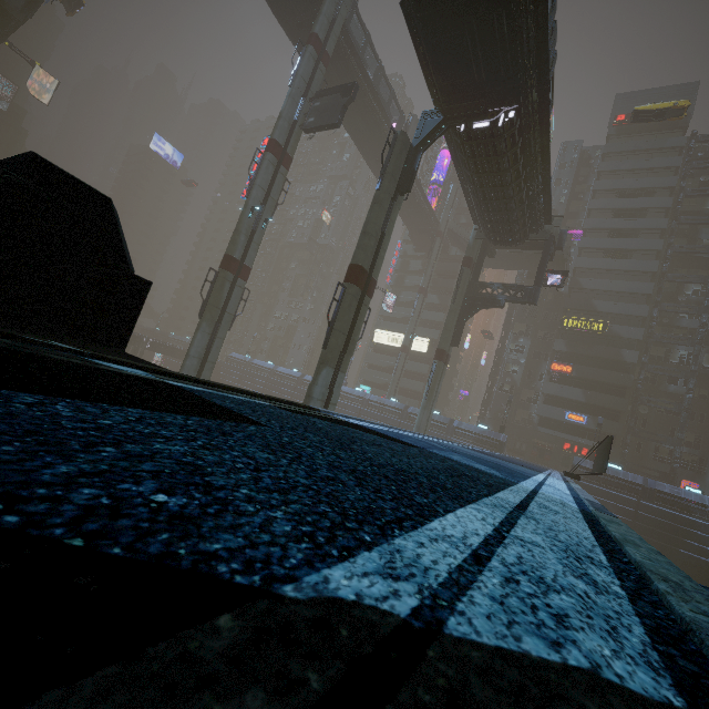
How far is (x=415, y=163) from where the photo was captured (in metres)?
19.3

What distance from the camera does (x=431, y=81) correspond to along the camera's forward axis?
60.9 ft

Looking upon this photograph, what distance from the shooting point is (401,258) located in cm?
6706

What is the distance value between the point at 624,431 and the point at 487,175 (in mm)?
39385

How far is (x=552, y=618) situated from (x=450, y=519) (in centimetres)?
71

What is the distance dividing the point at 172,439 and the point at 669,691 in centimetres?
163

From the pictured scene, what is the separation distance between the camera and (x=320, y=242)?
249 feet

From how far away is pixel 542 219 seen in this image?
26594 millimetres

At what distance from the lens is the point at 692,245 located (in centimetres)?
4397

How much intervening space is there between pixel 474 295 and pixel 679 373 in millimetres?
31080

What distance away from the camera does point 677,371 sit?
137 ft

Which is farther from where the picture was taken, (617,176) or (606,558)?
(617,176)

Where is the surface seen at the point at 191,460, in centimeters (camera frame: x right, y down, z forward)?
(-57, 37, 124)

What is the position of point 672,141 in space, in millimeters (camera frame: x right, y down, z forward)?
(42311, -28330, 47094)

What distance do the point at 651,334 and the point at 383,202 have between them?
143 feet

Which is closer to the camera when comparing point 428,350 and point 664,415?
point 664,415

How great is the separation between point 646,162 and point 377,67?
39500 millimetres

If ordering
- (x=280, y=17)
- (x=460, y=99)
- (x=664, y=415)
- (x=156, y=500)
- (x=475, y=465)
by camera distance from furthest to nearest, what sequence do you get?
(x=664, y=415), (x=280, y=17), (x=460, y=99), (x=475, y=465), (x=156, y=500)

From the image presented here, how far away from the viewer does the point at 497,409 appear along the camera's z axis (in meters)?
50.0

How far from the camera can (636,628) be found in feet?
3.63

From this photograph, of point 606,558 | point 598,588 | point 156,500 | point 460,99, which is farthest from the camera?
point 460,99

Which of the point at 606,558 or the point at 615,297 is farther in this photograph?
the point at 615,297

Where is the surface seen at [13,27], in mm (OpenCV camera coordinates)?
(-36305, -34889, 37781)
